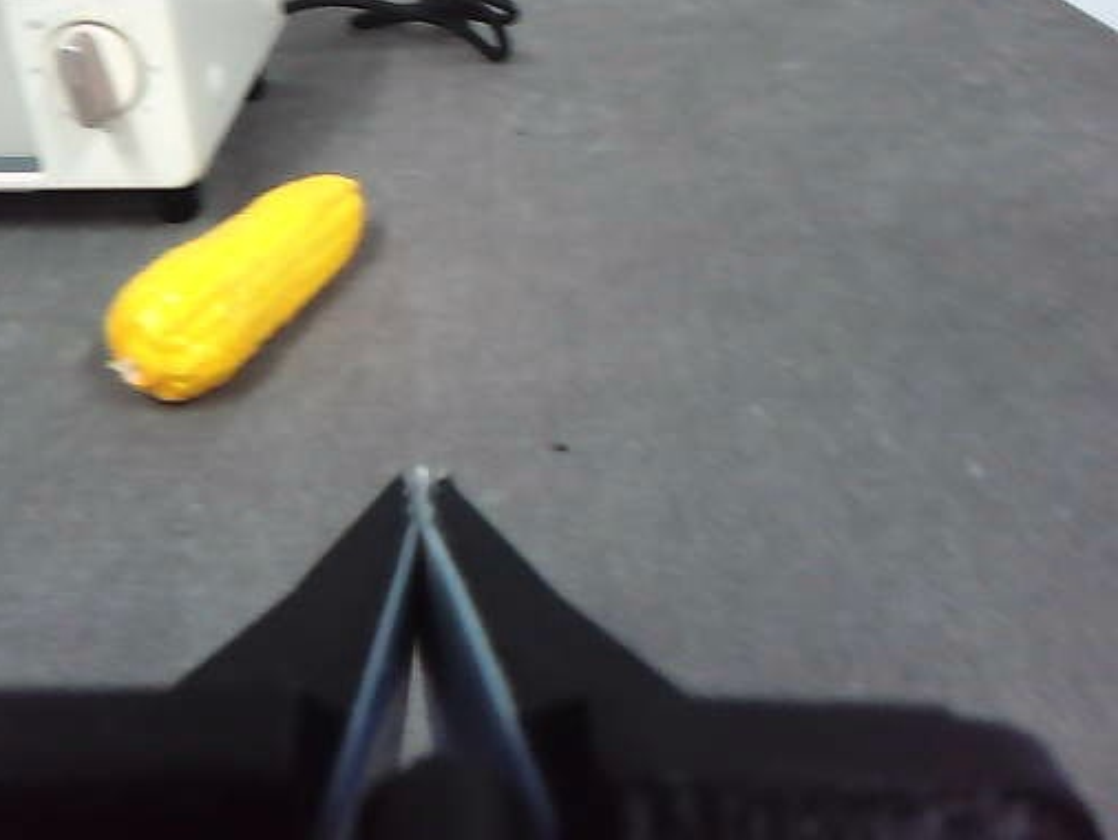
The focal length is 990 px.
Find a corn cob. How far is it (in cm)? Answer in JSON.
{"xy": [235, 284], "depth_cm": 33.4}
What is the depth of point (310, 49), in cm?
63.2
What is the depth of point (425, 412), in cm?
33.0
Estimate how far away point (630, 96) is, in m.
0.55
